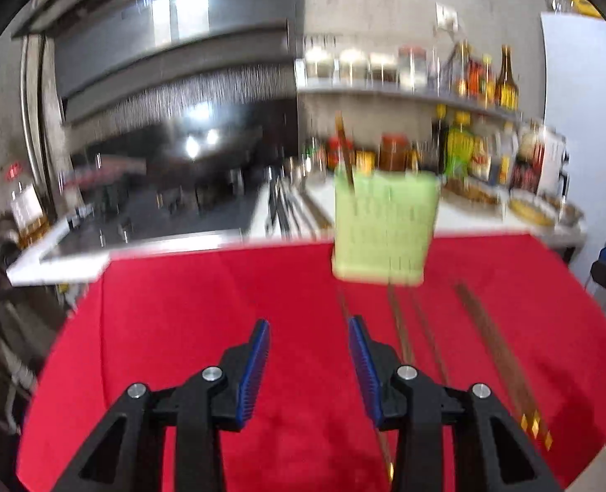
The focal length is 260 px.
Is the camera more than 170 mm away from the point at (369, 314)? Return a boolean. true
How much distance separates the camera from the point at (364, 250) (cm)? 34.5 cm
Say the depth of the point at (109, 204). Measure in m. 0.654 m
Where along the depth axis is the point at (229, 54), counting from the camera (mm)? 573 mm
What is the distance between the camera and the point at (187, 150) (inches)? 27.1 in
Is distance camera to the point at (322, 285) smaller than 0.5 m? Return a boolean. true
